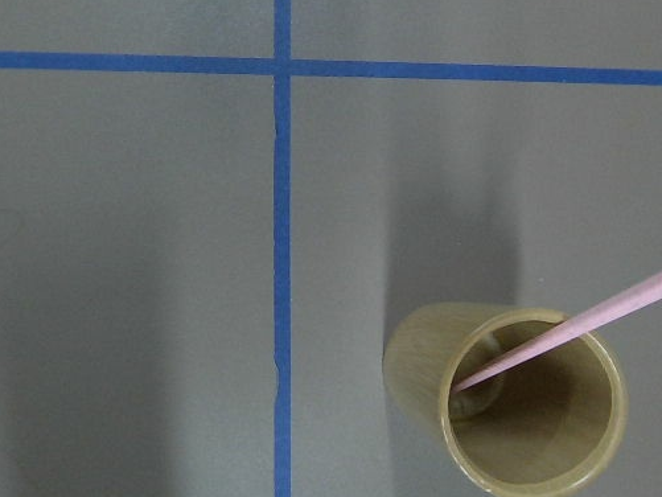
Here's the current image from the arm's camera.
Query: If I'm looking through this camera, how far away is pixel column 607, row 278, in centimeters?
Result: 39.6
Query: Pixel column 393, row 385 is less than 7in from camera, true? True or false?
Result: false
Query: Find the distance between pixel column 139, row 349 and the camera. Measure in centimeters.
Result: 36.7
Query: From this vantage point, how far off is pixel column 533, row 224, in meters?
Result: 0.393
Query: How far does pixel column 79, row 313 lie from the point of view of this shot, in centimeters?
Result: 36.5
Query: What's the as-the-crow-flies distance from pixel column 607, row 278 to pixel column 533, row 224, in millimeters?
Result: 61
